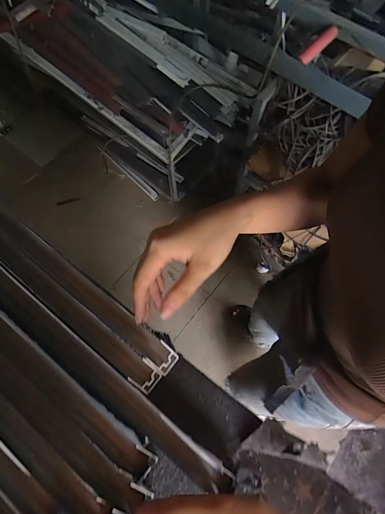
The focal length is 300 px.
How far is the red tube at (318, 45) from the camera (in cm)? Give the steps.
Edge pixels: (301, 62), (337, 27)
Real span: about 15.5 cm
Span in pixels = sqrt((337 - 301)^2 + (62 - 27)^2) = 50 px
Distance from the camera = focal length * real span / span in pixels = 300 * 15.5 / 50 = 93.0 cm
